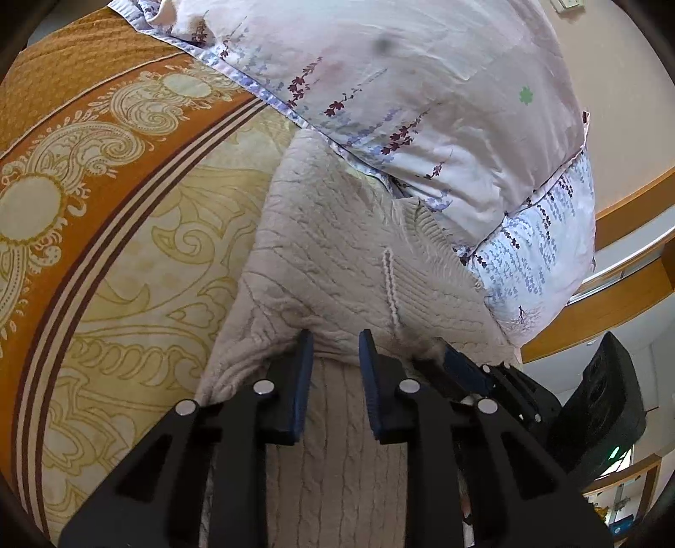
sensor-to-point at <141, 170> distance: 10.0 cm
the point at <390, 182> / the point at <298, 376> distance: 25.1 cm
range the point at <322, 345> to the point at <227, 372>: 5.6 cm
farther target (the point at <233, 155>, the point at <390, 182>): the point at <390, 182>
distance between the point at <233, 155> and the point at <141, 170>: 6.4 cm
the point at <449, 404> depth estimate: 6.7 cm
